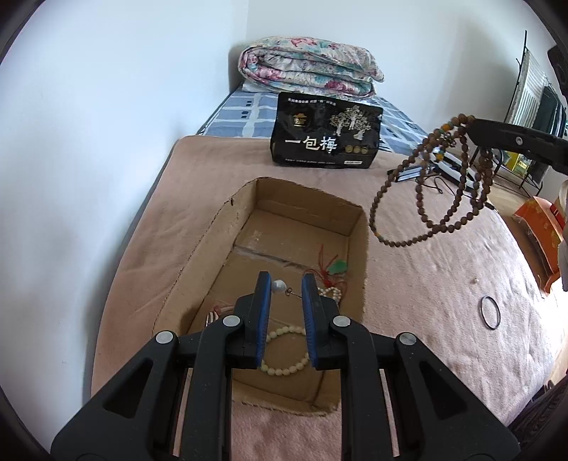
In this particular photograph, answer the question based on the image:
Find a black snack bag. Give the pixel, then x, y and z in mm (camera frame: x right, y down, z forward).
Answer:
(325, 133), at (81, -182, 408)

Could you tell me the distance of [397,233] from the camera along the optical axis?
0.345m

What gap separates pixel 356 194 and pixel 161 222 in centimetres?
35.0

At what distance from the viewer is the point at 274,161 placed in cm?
44.0

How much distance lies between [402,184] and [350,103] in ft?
0.734

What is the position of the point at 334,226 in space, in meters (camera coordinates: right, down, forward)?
(0.072, 0.003, 0.317)

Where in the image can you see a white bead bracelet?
(284, 371)

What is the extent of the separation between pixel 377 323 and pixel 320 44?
1098 millimetres

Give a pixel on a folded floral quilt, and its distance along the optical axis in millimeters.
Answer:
(309, 66), 844 millimeters

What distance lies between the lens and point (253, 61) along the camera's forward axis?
0.796m

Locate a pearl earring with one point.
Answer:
(279,285)

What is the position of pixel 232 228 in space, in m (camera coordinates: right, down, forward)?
(-0.068, 0.006, 0.279)

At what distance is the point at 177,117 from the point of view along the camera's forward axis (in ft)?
1.456

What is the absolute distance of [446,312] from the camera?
24.2 cm

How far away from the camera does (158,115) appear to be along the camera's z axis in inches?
13.95

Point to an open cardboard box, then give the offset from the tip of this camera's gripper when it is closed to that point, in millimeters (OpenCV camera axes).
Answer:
[358,248], offset (92, -4, 134)

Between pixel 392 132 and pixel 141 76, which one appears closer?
pixel 141 76

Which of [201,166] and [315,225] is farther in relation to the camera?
[201,166]

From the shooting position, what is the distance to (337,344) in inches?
2.71

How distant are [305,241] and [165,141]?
1.208 ft

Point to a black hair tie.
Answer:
(490,312)

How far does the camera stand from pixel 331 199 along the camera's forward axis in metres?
0.293

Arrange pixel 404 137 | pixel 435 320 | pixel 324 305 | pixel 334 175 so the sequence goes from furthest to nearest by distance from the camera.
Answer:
1. pixel 404 137
2. pixel 334 175
3. pixel 435 320
4. pixel 324 305
